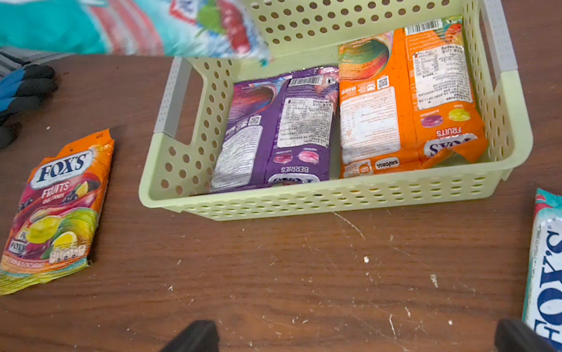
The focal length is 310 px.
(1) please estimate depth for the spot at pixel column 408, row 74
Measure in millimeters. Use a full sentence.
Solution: The z-distance from the camera to the spot at pixel column 408, row 74 is 286 millimeters.
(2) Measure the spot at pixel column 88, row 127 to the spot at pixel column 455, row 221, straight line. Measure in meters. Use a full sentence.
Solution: As the crow flies, the spot at pixel column 88, row 127 to the spot at pixel column 455, row 221 is 0.534 meters.
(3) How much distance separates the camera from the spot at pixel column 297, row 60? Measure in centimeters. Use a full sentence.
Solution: The distance from the camera to the spot at pixel column 297, row 60 is 38.2 centimeters.
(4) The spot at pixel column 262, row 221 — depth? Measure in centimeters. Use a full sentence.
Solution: Looking through the camera, the spot at pixel column 262, row 221 is about 33.4 centimeters away.
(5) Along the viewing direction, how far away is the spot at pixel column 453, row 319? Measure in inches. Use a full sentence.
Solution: The distance from the camera to the spot at pixel column 453, row 319 is 8.9 inches.
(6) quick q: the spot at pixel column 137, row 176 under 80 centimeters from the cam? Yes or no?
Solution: Yes.
